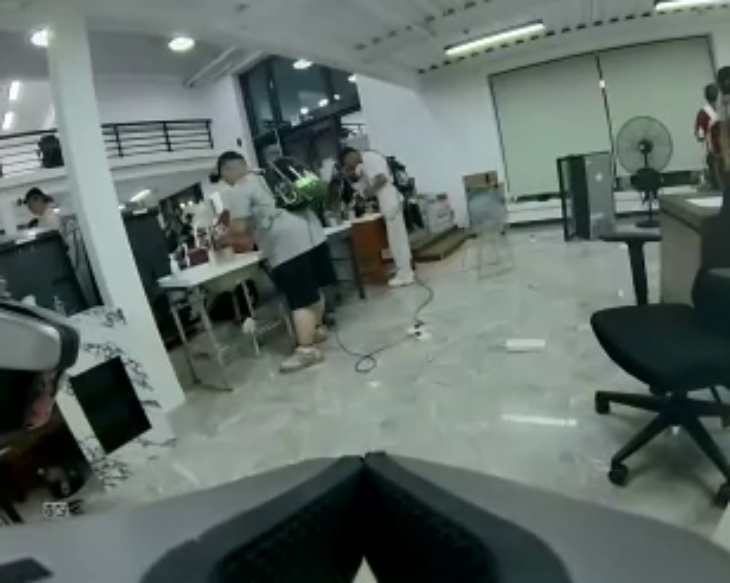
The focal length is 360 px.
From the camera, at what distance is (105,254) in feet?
5.913

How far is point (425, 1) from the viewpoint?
308.3cm

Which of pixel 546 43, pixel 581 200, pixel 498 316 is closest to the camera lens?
pixel 498 316

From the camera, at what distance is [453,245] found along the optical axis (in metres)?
4.900

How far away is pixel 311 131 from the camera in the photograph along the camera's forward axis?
276.22 inches

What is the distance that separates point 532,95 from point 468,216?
219.7 centimetres

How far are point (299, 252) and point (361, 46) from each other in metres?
3.365

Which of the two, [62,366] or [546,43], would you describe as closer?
[62,366]

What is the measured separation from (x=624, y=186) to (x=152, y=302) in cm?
607.0

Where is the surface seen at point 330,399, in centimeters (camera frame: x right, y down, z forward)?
(-19.0, 59.8, 193.8)

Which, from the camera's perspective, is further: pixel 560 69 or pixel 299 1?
pixel 560 69

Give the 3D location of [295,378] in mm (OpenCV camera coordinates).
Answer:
(-452, 563, 2270)

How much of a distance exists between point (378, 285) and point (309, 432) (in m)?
2.417

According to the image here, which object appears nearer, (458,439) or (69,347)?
(69,347)

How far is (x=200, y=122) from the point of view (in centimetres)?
784.1

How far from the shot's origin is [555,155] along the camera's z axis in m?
4.984

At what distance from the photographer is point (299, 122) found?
7016 mm

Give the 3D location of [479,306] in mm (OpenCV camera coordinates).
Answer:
(904, 122, 2747)

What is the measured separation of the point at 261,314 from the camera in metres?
2.951

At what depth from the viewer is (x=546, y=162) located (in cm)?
509.6

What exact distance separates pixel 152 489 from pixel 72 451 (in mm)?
635

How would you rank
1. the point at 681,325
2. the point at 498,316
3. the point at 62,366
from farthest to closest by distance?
the point at 498,316 > the point at 681,325 > the point at 62,366

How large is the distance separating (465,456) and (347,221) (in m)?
2.812
